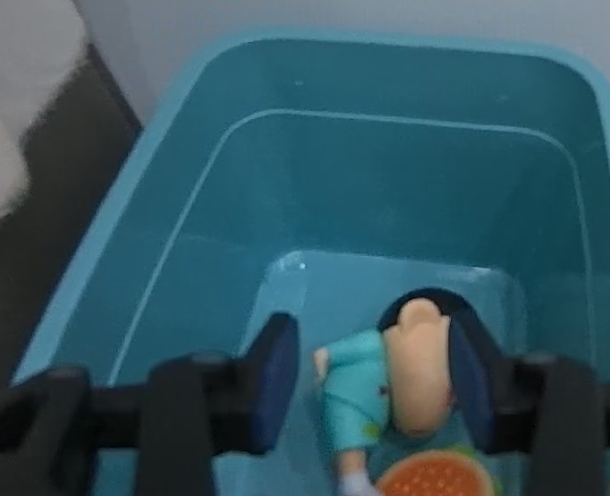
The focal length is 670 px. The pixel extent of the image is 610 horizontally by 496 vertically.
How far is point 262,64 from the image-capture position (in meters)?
0.319

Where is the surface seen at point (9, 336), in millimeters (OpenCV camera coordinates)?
(-107, 34, 222)

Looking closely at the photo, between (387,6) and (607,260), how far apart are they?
188 millimetres

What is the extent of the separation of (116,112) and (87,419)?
0.237 m

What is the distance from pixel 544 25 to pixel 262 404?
0.974 ft

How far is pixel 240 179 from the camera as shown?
345mm

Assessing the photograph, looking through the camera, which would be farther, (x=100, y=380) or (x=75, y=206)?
(x=75, y=206)

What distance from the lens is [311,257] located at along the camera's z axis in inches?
16.23

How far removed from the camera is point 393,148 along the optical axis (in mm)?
340

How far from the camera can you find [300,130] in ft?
1.129

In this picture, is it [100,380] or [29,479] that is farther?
[100,380]

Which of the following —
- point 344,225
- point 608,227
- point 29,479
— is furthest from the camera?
point 344,225

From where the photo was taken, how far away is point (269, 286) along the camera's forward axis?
39.8 centimetres

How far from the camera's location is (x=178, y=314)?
0.979ft

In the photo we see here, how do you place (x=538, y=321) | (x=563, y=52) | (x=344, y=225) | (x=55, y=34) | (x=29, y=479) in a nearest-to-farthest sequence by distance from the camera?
(x=29, y=479), (x=55, y=34), (x=563, y=52), (x=538, y=321), (x=344, y=225)

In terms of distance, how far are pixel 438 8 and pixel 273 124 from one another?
0.108 metres

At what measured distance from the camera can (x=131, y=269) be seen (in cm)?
25.4

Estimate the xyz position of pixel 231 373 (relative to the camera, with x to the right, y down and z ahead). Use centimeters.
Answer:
(-1.2, 2.1, 10.8)

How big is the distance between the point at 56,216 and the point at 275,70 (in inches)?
5.22

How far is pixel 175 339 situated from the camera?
295 mm

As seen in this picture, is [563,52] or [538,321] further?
[538,321]

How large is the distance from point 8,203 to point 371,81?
0.610 feet

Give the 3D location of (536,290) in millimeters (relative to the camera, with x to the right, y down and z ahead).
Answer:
(124, 25, 342)
